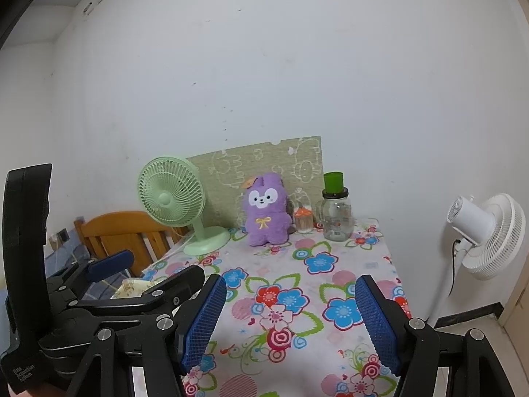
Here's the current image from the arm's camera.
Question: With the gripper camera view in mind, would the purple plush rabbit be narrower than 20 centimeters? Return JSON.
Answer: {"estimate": true}

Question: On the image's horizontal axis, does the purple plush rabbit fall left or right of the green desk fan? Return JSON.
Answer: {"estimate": "right"}

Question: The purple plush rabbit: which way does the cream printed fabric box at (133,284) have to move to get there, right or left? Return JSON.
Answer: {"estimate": "right"}

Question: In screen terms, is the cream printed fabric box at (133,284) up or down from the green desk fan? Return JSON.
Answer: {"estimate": "down"}

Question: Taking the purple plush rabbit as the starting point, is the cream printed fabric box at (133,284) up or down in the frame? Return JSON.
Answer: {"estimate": "down"}

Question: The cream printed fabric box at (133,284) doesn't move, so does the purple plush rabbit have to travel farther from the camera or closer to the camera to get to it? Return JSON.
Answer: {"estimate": "closer"}

